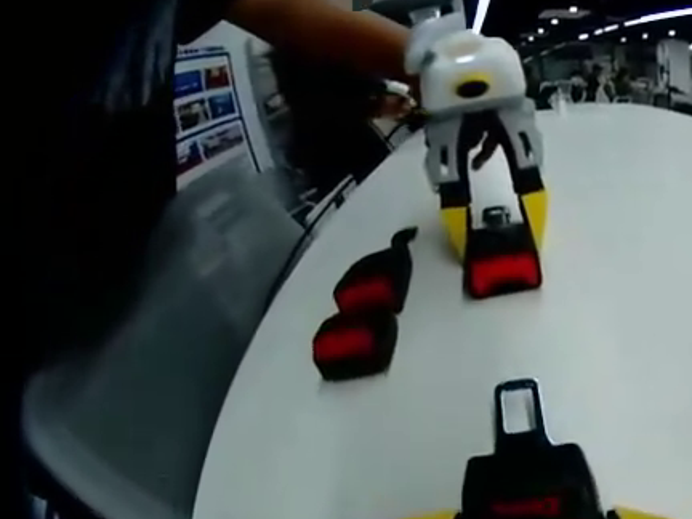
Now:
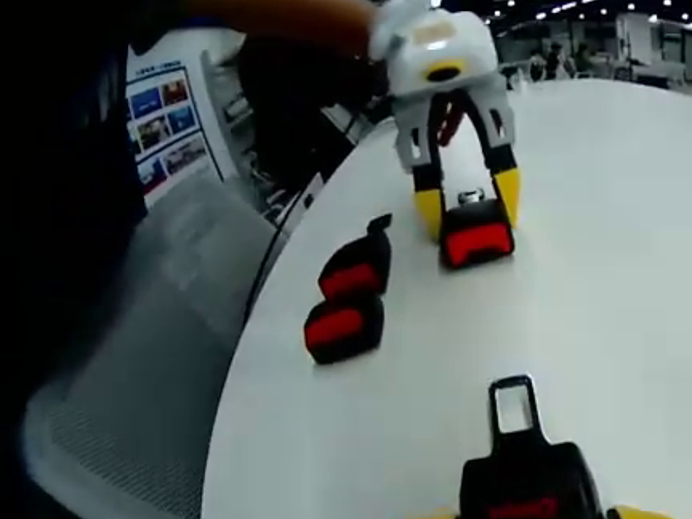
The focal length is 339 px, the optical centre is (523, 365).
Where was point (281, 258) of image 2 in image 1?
[300, 264]
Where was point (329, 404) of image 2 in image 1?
[332, 420]
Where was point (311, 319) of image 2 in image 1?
[321, 332]
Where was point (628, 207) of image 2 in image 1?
[658, 240]
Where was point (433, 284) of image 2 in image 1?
[450, 306]
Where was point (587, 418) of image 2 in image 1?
[594, 467]
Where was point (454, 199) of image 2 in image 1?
[480, 217]
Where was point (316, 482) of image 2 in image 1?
[311, 498]
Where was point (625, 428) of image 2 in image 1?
[633, 481]
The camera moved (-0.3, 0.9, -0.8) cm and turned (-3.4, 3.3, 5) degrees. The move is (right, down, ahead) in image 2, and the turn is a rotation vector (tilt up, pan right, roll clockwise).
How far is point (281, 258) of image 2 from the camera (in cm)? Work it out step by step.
Match in image 1: (300, 264)
Lens distortion: too large to triangulate
Depth by eye: about 33.1 cm
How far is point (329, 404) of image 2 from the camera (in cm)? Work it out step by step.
Match in image 1: (332, 420)
Lens distortion: too large to triangulate
Depth by eye: about 17.8 cm
